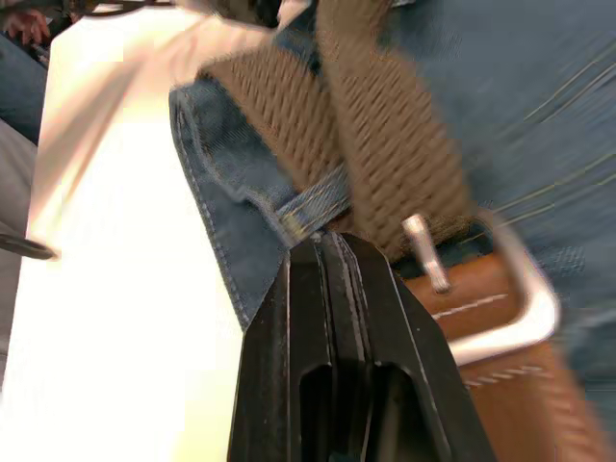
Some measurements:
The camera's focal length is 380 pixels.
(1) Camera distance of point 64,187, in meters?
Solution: approx. 0.264 meters
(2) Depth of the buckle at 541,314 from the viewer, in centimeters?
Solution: approx. 8.2 centimeters
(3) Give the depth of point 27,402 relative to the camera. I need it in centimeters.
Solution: approx. 17.5 centimeters
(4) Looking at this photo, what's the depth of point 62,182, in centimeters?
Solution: approx. 26.9 centimeters
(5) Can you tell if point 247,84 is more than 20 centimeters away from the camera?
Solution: no
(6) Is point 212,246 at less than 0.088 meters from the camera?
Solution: no
